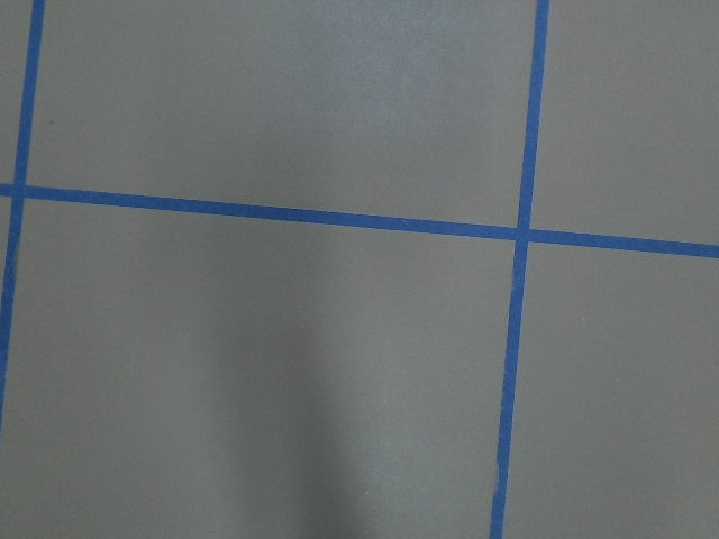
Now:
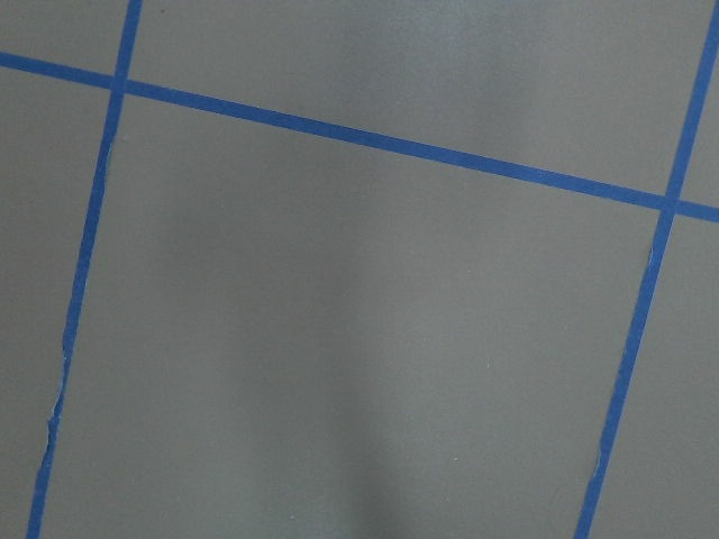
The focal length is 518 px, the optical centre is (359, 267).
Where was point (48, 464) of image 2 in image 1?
out of view
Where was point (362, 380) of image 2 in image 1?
[272, 430]
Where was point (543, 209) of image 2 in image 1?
[412, 253]
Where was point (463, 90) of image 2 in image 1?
[327, 158]
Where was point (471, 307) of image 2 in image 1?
[362, 349]
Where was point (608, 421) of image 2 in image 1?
[501, 437]
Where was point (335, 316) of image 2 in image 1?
[239, 374]
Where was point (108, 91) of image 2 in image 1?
[9, 198]
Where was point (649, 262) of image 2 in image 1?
[514, 287]
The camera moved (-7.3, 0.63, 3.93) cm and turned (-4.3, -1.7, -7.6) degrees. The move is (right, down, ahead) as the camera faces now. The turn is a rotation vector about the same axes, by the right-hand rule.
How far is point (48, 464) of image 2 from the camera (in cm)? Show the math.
Match in image 1: out of view, so can't triangulate
Depth ≈ 39.5 cm
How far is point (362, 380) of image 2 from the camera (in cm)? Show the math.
Match in image 1: (272, 430)
Lens distortion: small
Without the rotation = (272, 430) rotated by (4.3, 1.7, 7.6) degrees = (272, 376)
Parallax in x = 272 - 362 = -90 px
Pixels from centre = 272 - 359 = -87 px
Depth = (focal length * move right - pixels from centre * move ahead) / parallax = (518 * (-7.3) - (-87) * 3.93) / (-90) = (-3781.4 - (-341.91)) / (-90) = -3439.49 / (-90) = 38.2 cm
